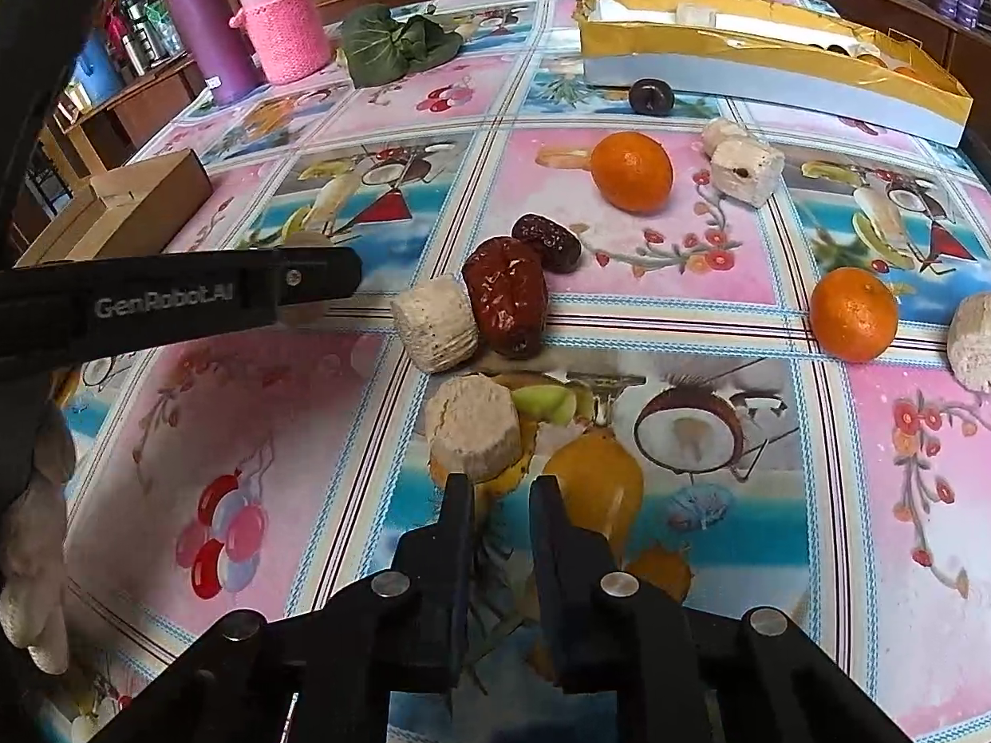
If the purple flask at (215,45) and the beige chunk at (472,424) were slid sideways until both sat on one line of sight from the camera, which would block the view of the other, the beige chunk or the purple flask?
The beige chunk
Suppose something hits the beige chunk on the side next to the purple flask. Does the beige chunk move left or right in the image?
Right
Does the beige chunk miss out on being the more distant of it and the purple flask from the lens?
Yes
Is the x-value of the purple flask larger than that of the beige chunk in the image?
No
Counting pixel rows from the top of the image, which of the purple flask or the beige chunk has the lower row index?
The purple flask
